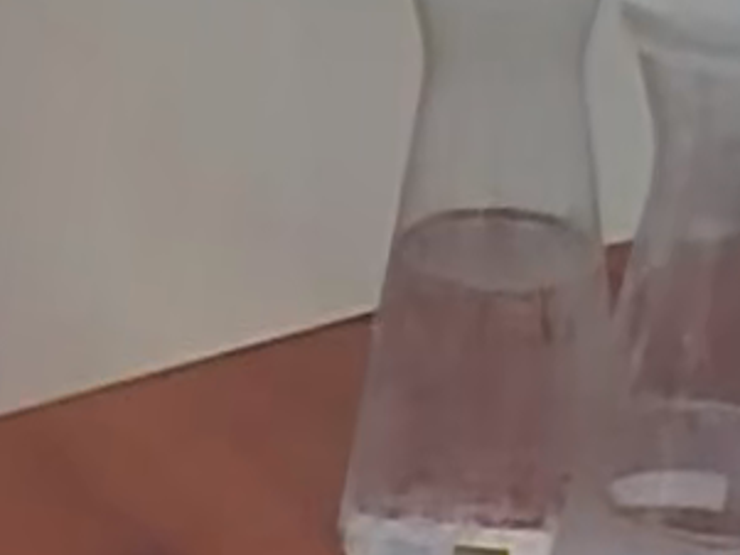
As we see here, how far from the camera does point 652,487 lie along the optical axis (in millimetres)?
510

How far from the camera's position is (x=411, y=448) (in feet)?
1.899

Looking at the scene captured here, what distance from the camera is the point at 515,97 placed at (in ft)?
1.745

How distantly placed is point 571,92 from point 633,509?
128 millimetres

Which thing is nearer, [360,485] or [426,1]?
[426,1]

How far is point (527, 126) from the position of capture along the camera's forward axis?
0.543m

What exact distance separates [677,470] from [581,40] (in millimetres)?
134

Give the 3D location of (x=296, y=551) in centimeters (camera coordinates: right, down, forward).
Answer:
(-2.6, 9.7, 59.8)

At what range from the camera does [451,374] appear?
0.564 metres

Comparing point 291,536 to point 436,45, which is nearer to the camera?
point 436,45

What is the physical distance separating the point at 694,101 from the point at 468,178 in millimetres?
153

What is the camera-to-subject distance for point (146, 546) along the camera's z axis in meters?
0.602

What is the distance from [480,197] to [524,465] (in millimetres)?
95

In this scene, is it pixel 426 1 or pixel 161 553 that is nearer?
pixel 426 1

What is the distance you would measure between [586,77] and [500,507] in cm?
15.8

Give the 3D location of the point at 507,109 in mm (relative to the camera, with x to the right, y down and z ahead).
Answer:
(44, -54, 540)

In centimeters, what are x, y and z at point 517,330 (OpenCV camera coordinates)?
(4.8, 1.7, 54.7)

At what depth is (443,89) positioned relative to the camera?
55.2 cm

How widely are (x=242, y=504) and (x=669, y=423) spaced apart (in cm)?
17.3

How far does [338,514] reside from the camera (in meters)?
0.597

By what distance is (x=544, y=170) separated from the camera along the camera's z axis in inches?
22.11
